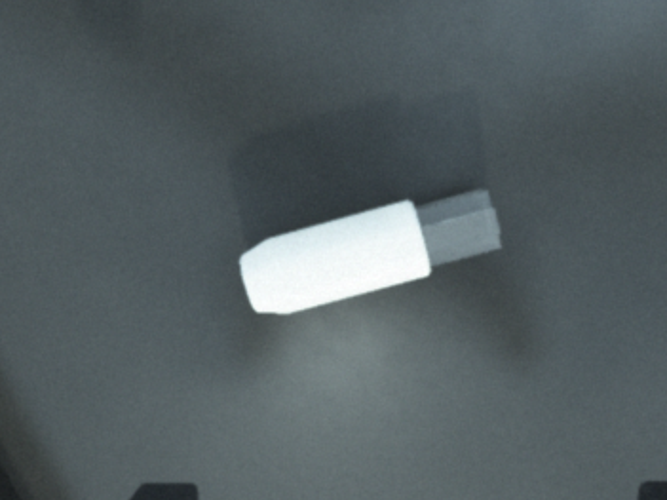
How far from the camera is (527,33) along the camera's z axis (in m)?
0.127

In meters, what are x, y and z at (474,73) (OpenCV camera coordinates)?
(0.029, -0.036, 0.129)

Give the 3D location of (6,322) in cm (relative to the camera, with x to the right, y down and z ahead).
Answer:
(-7.2, 1.6, 14.2)

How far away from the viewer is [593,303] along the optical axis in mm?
137

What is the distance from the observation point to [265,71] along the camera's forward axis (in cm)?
13.0

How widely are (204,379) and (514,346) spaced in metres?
0.070

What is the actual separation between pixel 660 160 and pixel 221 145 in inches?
3.62

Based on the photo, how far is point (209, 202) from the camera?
13.5cm

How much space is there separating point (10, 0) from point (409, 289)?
0.329ft

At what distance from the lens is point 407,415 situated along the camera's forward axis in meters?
0.143

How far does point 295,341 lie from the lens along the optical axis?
0.140m

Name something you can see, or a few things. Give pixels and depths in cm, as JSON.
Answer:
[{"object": "tray", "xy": [316, 94], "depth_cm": 13.1}, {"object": "plug", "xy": [367, 251], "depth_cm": 12.3}]

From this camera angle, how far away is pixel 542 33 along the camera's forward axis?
12.7cm

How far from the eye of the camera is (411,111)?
13.1 centimetres
